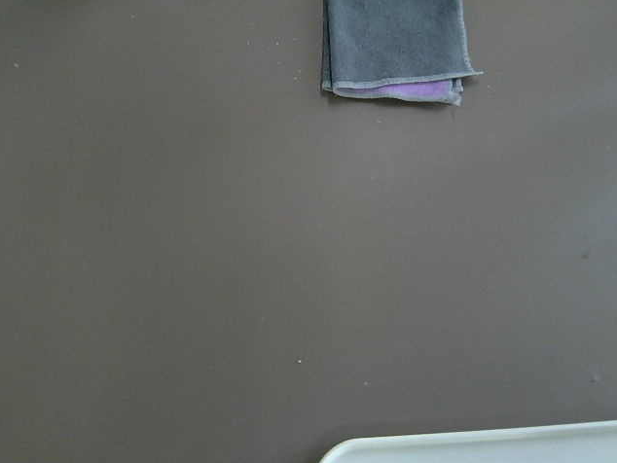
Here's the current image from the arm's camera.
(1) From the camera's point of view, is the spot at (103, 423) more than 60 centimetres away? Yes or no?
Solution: no
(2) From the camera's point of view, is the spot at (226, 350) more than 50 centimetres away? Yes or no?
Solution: no
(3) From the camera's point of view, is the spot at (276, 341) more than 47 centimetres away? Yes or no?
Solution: no
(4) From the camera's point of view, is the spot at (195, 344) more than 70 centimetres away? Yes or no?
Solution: no
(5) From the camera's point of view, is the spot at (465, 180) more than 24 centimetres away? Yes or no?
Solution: yes
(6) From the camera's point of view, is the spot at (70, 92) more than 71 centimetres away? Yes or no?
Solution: no
